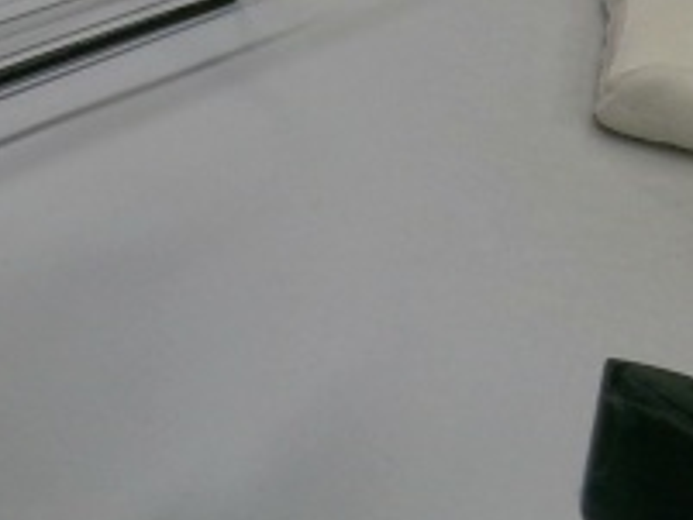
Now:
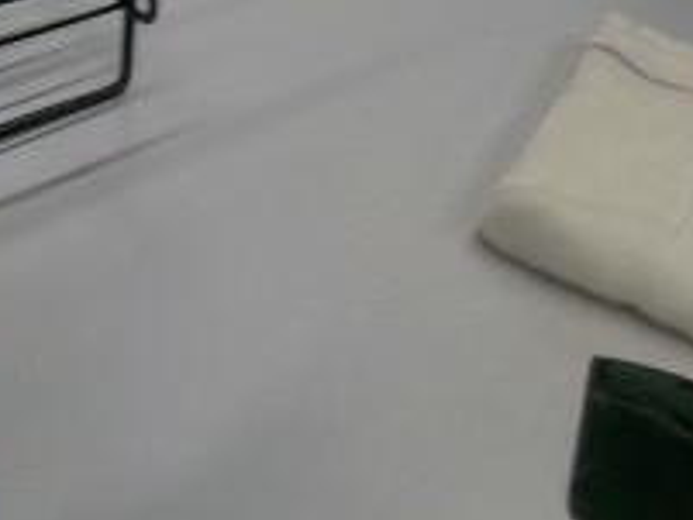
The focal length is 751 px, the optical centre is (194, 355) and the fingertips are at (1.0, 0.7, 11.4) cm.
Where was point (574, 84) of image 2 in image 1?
out of view
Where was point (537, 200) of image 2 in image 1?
[658, 76]
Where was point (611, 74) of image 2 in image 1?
out of view
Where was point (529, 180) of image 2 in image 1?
[641, 62]
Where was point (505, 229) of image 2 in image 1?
[630, 108]
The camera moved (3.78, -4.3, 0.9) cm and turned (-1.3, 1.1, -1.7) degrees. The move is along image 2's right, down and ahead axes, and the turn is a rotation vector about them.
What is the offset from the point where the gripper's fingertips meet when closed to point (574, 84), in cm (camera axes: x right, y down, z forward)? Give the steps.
Same point in image 1: out of view, so can't triangulate
Depth by eye: about 24.8 cm
Right of the camera: about 12.7 cm
Down from the camera: about -9.1 cm
Offset = (right, down, depth) - fingertips = (12.7, -9.1, 24.8) - (1.0, 0.7, 11.4) = (11.7, -9.8, 13.4) cm
Would closing now pinch that exact spot? no
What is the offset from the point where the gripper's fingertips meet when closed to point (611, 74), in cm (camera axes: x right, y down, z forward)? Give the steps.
Same point in image 1: out of view, so can't triangulate
Depth by eye: about 25.3 cm
Right of the camera: about 14.2 cm
Down from the camera: about -9.6 cm
Offset = (right, down, depth) - fingertips = (14.2, -9.6, 25.3) - (1.0, 0.7, 11.4) = (13.2, -10.3, 13.9) cm
Would closing now pinch that exact spot? no
